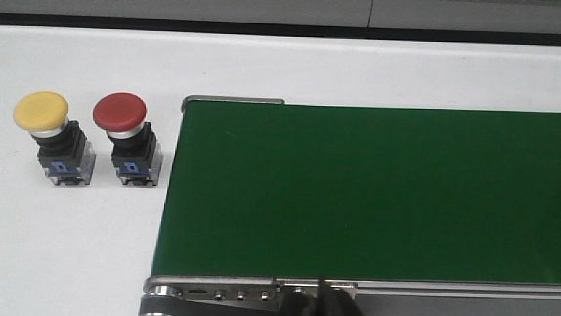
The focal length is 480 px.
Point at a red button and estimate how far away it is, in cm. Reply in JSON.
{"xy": [120, 112], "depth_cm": 36.0}
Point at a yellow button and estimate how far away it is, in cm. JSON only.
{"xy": [40, 112], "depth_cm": 35.6}
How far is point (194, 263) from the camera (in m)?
0.30
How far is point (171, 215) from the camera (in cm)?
32.2
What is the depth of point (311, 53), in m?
0.52
